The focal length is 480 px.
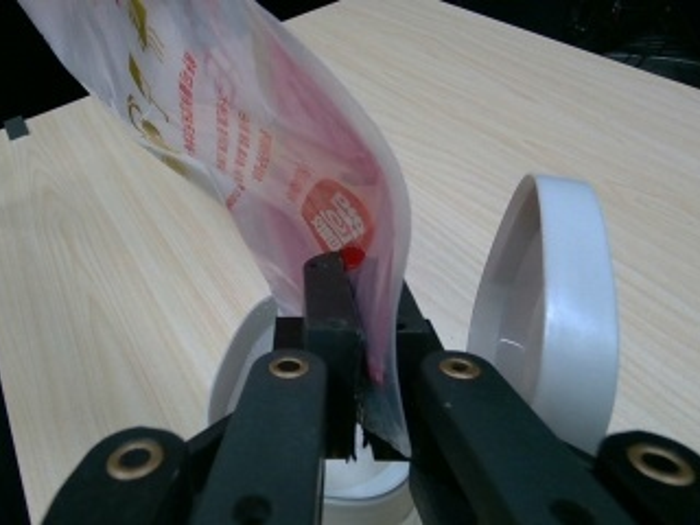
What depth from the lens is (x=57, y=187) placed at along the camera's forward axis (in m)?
0.408

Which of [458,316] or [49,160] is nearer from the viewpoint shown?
[458,316]

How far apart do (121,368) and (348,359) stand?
0.824ft

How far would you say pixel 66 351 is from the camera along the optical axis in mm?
291

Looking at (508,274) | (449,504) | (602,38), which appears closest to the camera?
(449,504)

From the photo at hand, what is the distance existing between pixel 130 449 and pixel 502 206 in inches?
13.55

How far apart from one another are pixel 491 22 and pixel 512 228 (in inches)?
20.55

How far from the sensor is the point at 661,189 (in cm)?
36.8

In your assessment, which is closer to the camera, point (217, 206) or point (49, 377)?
point (49, 377)

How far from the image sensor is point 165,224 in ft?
1.205

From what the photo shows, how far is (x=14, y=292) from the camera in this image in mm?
326

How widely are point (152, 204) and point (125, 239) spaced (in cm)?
4.2

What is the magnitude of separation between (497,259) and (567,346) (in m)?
0.071

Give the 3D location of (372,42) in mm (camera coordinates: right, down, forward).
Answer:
(26, -256, 557)

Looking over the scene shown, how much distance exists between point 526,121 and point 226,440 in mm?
438

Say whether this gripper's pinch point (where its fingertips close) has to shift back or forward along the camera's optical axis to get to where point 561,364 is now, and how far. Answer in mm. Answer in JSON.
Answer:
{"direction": "back", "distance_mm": 30}

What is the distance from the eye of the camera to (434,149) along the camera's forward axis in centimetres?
41.3

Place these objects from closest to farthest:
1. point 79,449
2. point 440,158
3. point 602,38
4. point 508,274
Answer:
1. point 508,274
2. point 79,449
3. point 440,158
4. point 602,38

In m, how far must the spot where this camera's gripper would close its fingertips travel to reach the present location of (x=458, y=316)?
0.200

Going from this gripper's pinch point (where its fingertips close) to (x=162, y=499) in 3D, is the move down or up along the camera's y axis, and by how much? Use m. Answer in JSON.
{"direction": "down", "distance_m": 0.018}

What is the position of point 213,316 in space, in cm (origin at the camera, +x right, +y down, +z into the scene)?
(-9.0, 3.5, 30.6)

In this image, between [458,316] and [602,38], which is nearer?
[458,316]

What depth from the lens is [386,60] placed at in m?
0.525

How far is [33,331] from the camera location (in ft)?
0.990

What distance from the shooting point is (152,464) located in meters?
0.053

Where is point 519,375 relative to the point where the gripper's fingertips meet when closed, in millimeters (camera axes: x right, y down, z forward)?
(51, 27, 32)

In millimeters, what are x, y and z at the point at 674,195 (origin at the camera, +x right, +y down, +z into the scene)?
(232, -48, 363)
